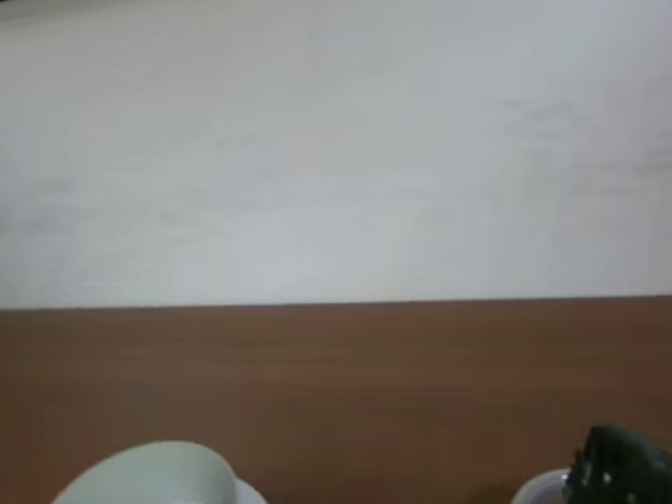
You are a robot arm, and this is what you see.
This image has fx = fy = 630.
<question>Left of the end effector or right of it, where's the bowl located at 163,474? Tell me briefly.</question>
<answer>Left!</answer>
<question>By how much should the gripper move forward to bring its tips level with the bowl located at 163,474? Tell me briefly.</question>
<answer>Estimated 23.4 centimeters.</answer>
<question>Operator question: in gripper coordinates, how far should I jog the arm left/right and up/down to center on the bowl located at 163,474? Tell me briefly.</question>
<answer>The gripper should go 7.9 centimeters left and 25.3 centimeters down.</answer>
